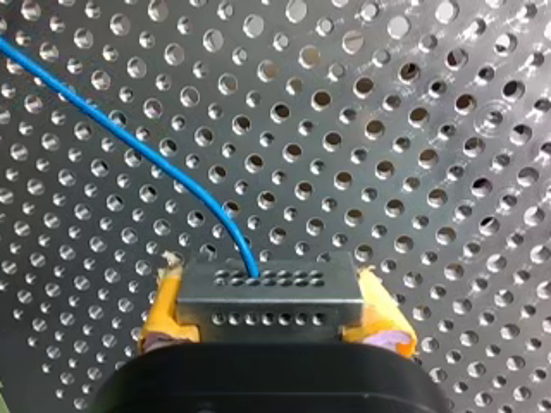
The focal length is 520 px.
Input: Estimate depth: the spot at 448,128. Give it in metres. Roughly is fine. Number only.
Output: 0.24
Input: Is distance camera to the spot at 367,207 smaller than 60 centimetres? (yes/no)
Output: yes
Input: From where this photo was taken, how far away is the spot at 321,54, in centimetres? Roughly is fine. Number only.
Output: 24
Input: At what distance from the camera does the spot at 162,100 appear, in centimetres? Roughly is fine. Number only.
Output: 25
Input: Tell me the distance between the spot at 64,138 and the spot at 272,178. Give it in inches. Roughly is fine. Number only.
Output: 4
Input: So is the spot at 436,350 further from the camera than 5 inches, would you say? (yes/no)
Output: yes
